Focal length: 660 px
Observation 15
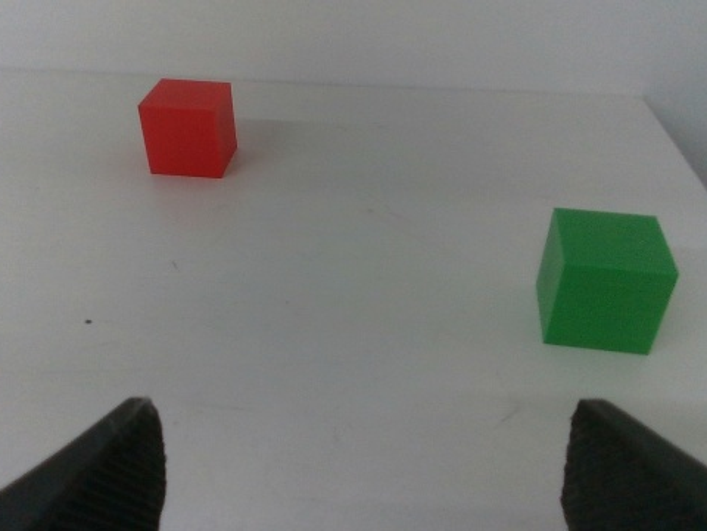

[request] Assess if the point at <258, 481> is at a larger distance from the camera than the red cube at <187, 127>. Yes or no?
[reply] no
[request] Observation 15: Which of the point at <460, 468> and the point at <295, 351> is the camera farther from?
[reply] the point at <295, 351>
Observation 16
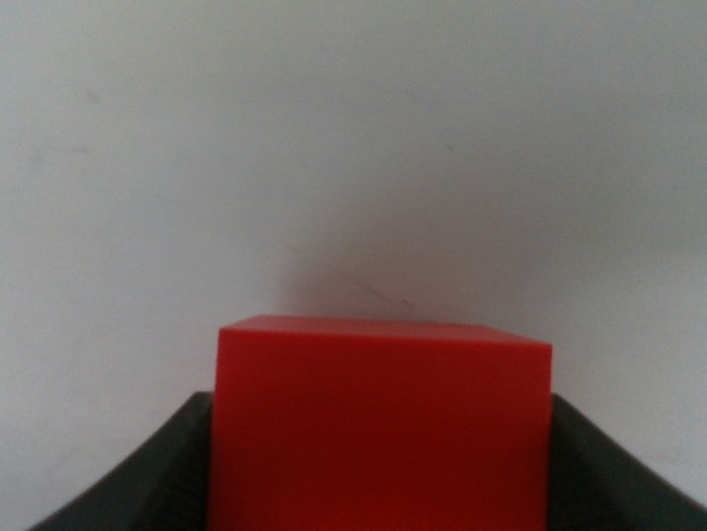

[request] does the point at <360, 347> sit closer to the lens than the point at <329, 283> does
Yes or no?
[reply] yes
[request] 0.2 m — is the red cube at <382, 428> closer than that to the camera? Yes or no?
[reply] yes
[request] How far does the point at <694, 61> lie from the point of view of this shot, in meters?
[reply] ~0.153 m
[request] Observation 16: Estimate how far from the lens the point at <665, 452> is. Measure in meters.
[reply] ~0.150 m
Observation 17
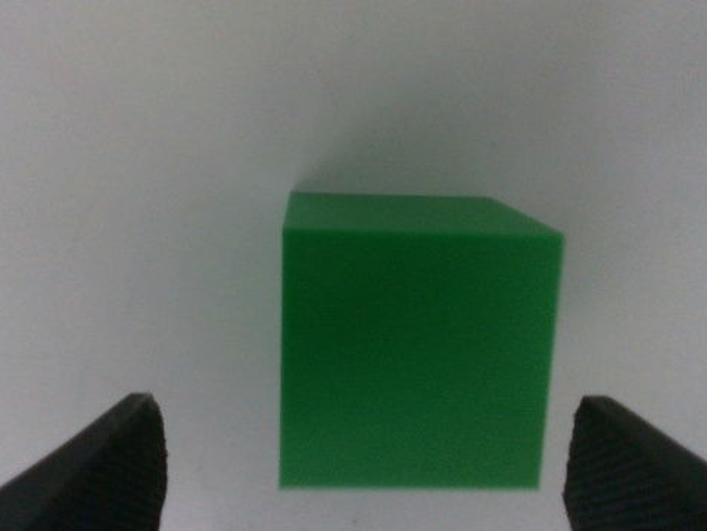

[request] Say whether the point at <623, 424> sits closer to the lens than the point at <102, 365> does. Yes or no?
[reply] yes
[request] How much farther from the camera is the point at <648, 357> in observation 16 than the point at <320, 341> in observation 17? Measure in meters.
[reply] 0.035 m
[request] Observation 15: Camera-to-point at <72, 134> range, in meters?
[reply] ~0.535 m
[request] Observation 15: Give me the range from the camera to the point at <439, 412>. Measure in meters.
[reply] ~0.299 m
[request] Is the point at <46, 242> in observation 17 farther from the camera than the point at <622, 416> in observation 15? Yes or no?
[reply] yes
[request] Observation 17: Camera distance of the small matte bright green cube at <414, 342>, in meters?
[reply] ~0.116 m
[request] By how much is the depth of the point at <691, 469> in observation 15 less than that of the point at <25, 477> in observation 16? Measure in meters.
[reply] 0.059 m
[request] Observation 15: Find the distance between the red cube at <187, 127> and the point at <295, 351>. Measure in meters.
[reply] ~0.203 m
